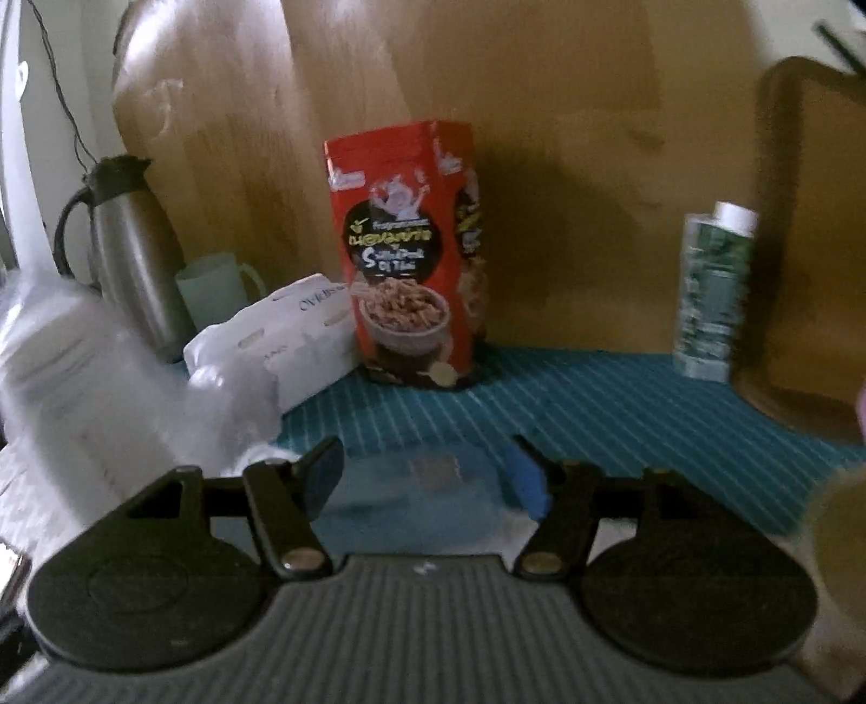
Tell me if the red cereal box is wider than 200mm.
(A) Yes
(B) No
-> B
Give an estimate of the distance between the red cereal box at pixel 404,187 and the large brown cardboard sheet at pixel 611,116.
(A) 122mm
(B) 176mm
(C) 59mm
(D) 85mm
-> B
